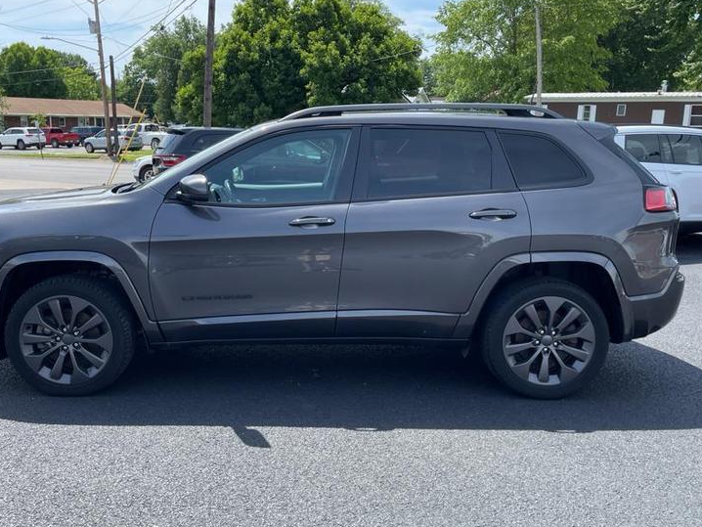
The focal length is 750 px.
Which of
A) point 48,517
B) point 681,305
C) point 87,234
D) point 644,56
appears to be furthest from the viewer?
point 644,56

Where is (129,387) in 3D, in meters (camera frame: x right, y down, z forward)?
(-1.49, 0.83, 4.95)

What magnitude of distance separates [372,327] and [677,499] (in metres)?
1.93

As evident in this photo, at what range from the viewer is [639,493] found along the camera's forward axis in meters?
3.69

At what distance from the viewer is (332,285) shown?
4.66 m

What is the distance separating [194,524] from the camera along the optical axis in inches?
129

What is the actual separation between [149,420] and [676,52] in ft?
213

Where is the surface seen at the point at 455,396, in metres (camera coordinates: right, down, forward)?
(0.68, 0.87, 4.95)

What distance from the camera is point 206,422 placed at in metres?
4.39

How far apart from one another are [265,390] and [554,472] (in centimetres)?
194

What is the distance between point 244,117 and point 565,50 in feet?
79.3

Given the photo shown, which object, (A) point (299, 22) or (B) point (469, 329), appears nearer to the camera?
(B) point (469, 329)

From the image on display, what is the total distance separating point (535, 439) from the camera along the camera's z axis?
430 centimetres

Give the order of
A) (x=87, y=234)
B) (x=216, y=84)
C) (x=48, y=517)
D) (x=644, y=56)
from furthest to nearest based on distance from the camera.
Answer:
(x=644, y=56) → (x=216, y=84) → (x=87, y=234) → (x=48, y=517)

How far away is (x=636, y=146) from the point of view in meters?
10.7

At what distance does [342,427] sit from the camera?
172 inches

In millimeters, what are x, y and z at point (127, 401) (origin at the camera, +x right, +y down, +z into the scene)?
(-1423, 878, 4699)

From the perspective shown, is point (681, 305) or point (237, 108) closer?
point (681, 305)

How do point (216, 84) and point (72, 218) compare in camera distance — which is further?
point (216, 84)

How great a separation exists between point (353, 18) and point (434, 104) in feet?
134

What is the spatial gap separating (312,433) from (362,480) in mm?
628

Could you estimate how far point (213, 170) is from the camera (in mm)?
4750

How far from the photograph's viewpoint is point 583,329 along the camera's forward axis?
4.84 metres
